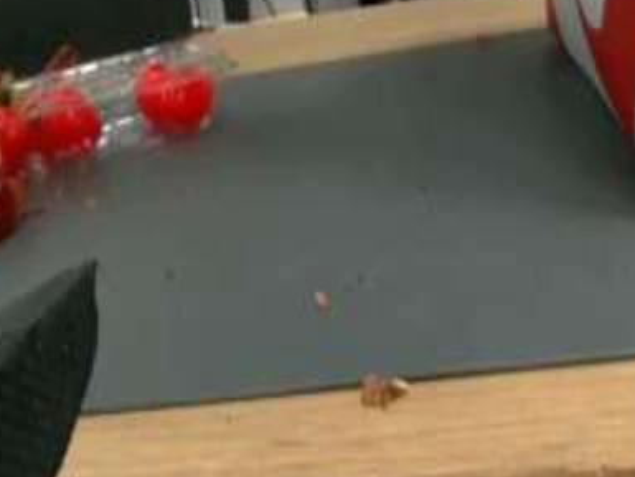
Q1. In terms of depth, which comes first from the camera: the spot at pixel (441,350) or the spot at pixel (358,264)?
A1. The spot at pixel (441,350).

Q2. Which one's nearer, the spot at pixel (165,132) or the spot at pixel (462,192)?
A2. The spot at pixel (462,192).

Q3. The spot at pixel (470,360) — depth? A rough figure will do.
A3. Approx. 211 millimetres.

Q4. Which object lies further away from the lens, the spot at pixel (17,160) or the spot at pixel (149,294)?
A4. The spot at pixel (17,160).

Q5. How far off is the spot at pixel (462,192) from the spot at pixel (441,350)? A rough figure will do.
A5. Approx. 109 millimetres.

